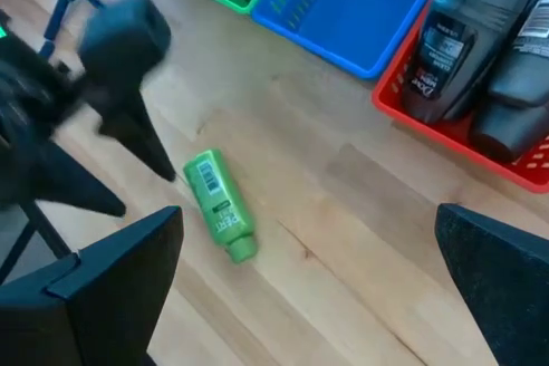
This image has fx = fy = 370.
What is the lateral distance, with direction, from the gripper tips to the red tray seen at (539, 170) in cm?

14.0 centimetres right.

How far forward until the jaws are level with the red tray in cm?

Roughly 10.3 centimetres.

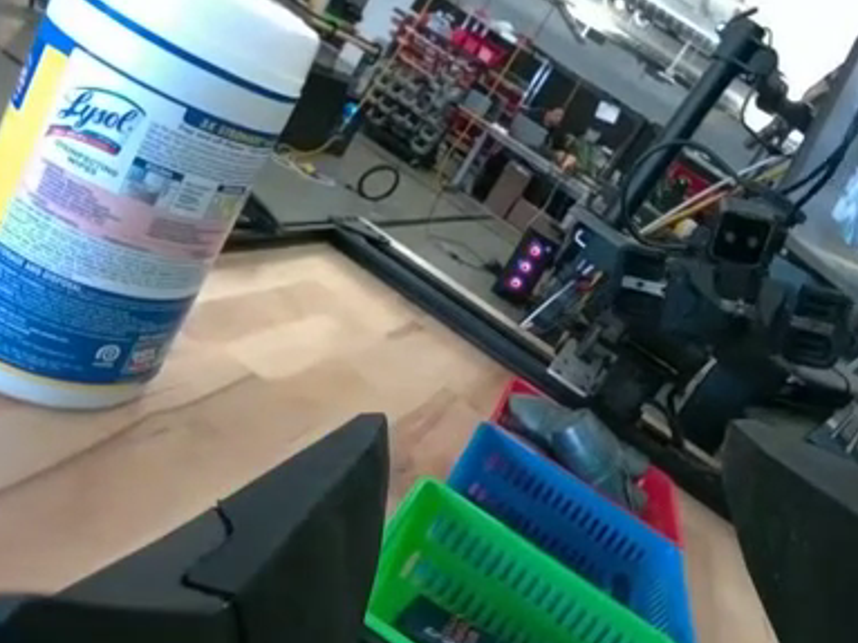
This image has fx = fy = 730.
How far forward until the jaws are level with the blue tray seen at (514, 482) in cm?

Roughly 25.7 centimetres.

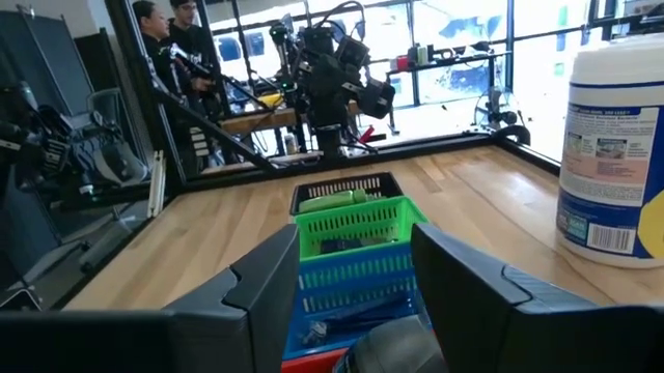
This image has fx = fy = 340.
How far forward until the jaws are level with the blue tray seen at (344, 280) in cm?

Roughly 18.8 centimetres.

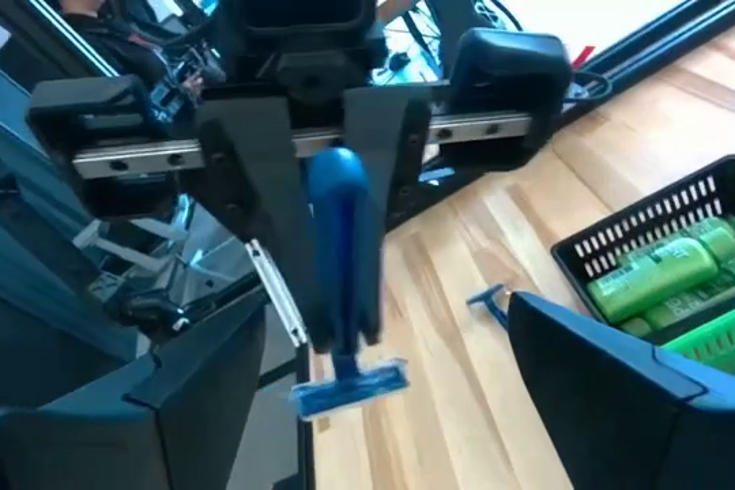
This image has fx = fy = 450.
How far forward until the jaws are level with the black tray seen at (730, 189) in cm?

Roughly 24.8 centimetres.

